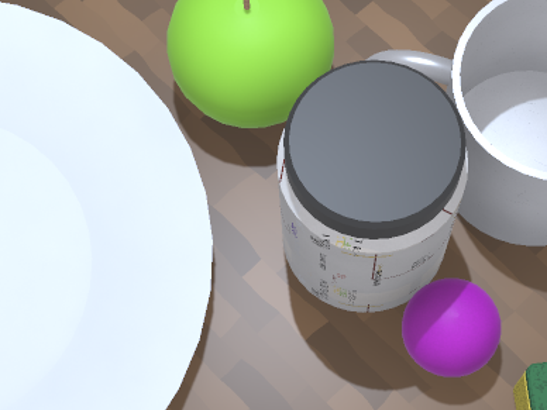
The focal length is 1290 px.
**Question:** dist the point at (65,320) to the ball at (451,327)?
[A] 16.0cm
[B] 24.8cm
[C] 10.4cm
**Answer:** [A]

**Question:** dist the point at (145,313) to the point at (226,68)?
[A] 10.5cm
[B] 22.8cm
**Answer:** [A]

**Question:** dist the point at (433,357) to the jar at (370,183)?
[A] 6.1cm
[B] 9.2cm
**Answer:** [B]

**Question:** dist the point at (257,40) to the point at (100,165)?
[A] 2.9cm
[B] 9.3cm
[C] 5.1cm
**Answer:** [B]

**Question:** Distance of the point at (226,68) from camera < 74cm?
[A] Yes
[B] No
**Answer:** [A]

**Question:** If I'm looking through this camera, how far away is the point at (303,154)?
[A] 44.8cm
[B] 68.1cm
[C] 156.9cm
[D] 103.3cm
**Answer:** [A]

**Question:** Could you check which is nearer to the camera, the point at (65,320) or the jar at (370,183)?
[A] the point at (65,320)
[B] the jar at (370,183)
**Answer:** [B]

**Question:** Give me the depth of the ball at (451,327).
[A] 49.5cm
[B] 25.0cm
[C] 69.7cm
[D] 35.2cm
**Answer:** [A]

